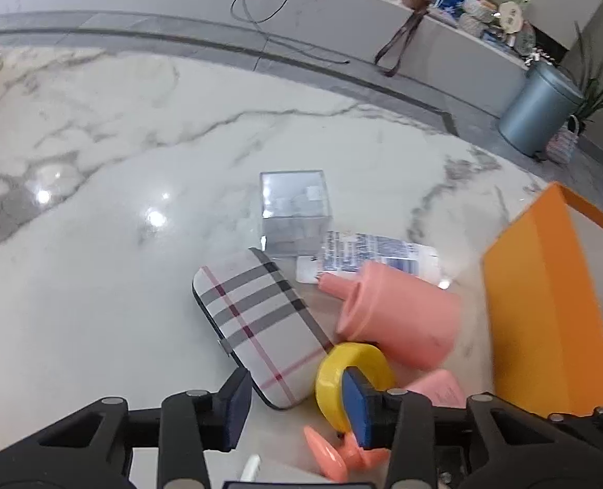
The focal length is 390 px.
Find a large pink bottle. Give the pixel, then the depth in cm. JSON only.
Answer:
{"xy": [402, 317], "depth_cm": 23.3}

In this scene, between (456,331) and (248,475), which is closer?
(248,475)

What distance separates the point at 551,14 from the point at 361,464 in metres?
2.113

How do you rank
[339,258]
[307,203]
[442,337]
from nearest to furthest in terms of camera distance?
[442,337], [307,203], [339,258]

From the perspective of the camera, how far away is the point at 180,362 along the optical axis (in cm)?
22.7

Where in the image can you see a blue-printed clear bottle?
(370, 252)

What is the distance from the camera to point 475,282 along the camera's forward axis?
342mm

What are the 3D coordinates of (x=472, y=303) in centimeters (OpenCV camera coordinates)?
(15.5, 5.1, 32.6)

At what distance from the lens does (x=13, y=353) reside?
0.635ft

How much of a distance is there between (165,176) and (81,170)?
0.253ft

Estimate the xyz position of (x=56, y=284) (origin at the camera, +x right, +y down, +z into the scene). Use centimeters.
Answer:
(-17.1, 2.4, 23.1)

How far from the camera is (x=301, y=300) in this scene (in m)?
0.257

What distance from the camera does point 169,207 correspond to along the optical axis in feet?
0.971

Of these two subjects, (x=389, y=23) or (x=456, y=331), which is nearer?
(x=456, y=331)

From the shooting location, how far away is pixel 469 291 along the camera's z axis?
1.095 ft

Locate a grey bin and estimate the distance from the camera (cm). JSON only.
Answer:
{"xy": [539, 109], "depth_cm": 136.5}

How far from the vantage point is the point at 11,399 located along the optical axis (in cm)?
17.7

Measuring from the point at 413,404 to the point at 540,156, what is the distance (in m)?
1.868

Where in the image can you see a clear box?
(295, 208)

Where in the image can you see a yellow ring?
(329, 384)

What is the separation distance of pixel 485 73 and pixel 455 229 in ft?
4.932

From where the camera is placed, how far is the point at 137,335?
0.229 m

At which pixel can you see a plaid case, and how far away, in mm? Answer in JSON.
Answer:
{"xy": [256, 322], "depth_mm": 234}
